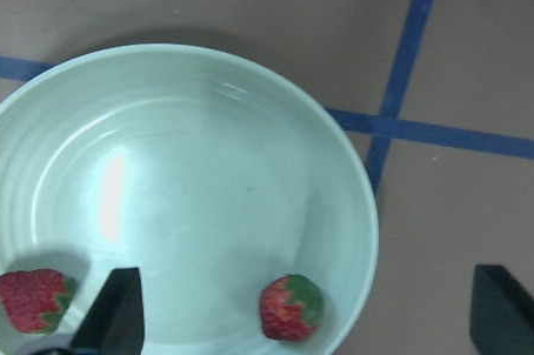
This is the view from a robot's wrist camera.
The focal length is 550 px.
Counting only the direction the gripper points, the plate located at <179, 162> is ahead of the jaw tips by 4 inches.
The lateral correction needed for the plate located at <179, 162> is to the left.
